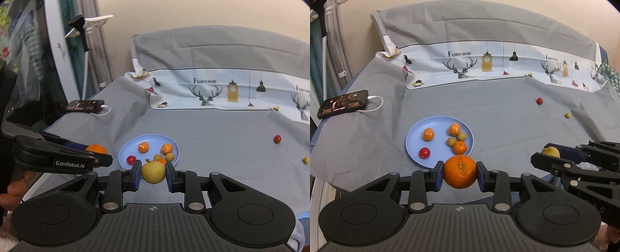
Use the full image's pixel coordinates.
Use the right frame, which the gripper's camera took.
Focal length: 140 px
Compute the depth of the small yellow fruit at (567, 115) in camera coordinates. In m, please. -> Estimated at 0.556 m.
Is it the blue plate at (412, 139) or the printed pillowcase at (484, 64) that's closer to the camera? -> The nearer one is the blue plate.
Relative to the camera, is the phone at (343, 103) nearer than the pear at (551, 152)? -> No.
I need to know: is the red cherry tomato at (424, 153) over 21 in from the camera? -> No.
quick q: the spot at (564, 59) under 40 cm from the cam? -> No.
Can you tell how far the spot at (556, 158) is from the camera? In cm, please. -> 12.3 cm or so.
